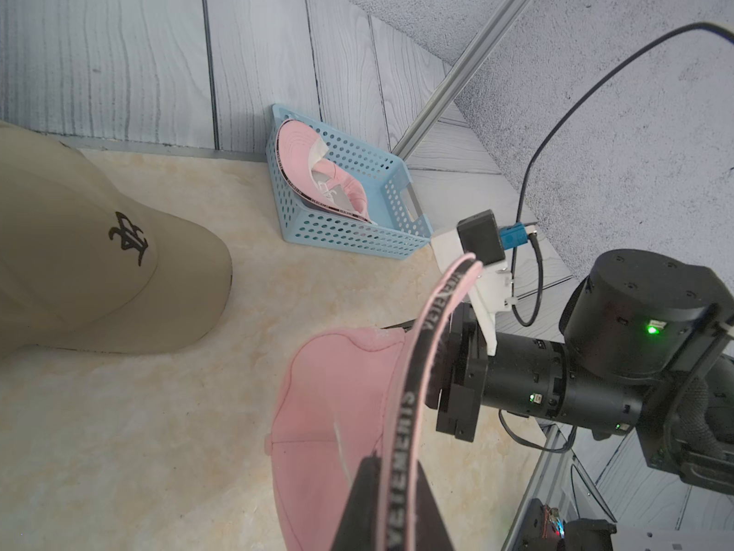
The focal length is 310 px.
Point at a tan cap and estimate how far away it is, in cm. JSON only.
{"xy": [61, 266], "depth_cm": 23.8}
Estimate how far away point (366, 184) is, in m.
0.656
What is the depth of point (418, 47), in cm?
57.3
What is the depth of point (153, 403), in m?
0.295
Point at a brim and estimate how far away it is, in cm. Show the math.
Pixel: (175, 310)
Endpoints: (116, 352), (195, 224)
Span in the image = √((195 − 116)² + (352 − 224)²) = 150 px
True span ≈ 16.2 cm
Distance from the camera = focal length × true span ÷ span in the image = 310 × 16.2 ÷ 150 = 33.5 cm
